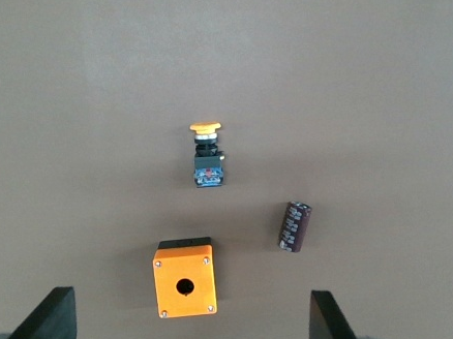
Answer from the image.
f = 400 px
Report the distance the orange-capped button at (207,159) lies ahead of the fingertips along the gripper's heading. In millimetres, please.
341 mm
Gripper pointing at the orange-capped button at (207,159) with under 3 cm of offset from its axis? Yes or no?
yes
